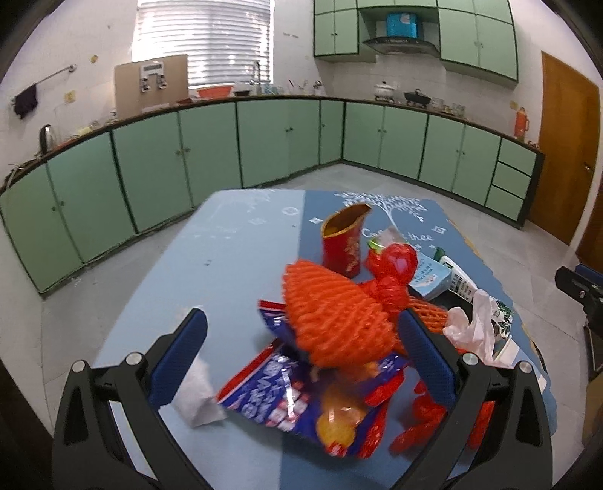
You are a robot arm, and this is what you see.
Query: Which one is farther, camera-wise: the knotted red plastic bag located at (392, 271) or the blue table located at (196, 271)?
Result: blue table
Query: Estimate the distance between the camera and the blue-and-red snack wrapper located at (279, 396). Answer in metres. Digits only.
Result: 0.134
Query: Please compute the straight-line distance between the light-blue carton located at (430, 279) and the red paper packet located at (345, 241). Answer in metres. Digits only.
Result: 0.107
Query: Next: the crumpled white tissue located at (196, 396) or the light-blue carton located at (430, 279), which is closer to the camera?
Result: crumpled white tissue
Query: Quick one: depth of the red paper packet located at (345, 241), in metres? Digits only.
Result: 0.247
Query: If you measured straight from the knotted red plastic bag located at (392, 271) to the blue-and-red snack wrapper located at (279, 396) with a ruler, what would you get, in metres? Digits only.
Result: 0.145
